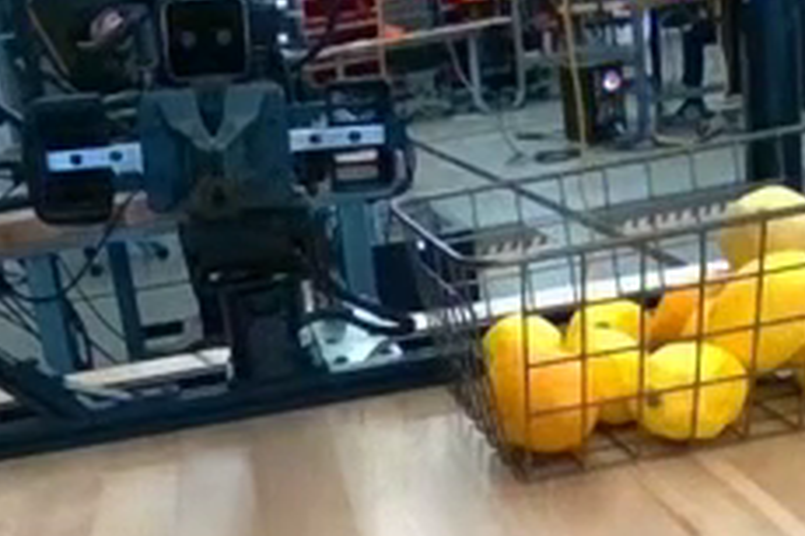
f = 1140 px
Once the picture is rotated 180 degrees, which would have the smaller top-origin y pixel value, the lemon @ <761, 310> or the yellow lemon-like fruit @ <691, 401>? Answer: The yellow lemon-like fruit.
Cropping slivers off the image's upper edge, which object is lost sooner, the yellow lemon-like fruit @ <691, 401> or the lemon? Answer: The lemon.
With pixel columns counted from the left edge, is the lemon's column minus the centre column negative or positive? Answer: Positive.
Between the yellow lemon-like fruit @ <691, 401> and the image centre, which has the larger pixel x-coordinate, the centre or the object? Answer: The object.
